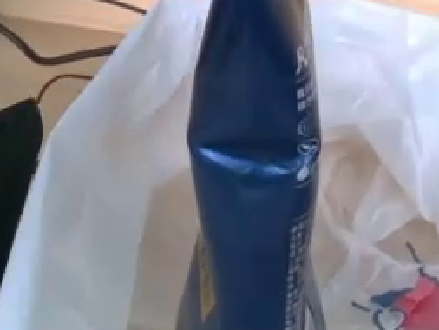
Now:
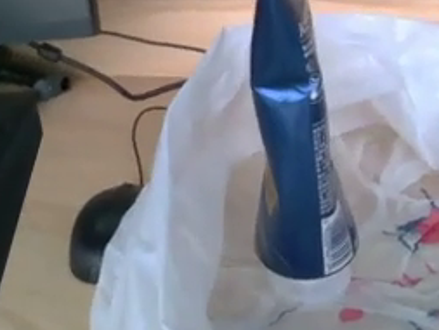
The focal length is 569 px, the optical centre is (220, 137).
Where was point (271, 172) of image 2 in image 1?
[212, 266]
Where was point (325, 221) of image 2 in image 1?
out of view
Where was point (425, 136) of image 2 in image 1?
[426, 180]
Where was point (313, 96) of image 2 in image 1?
[301, 175]
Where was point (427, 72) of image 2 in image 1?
out of view
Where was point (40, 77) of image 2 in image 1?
out of view
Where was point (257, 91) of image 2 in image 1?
[201, 153]
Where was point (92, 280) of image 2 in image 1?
out of view
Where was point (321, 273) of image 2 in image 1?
out of view
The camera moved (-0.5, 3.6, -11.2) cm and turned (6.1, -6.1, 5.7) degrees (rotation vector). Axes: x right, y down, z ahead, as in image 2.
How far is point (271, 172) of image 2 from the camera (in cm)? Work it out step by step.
Same point in image 1: (212, 266)
Lens distortion: small
With the camera's turn undone = (212, 266) rotated by (-6.1, 6.1, -5.7) degrees = (290, 329)
Shift in y = 329 - 172 = 157 px
Pixels from centre = 329 - 137 = 192 px
Depth = (focal length * move down - pixels from centre * move ahead) / shift = (569 * 3.6 - 192 * (-11.2)) / 157 = (2048.4 - (-2150.4)) / 157 = 4198.8 / 157 = 26.7 cm
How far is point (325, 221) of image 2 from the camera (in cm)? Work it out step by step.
Same point in image 1: out of view, so can't triangulate
Depth: about 26.9 cm
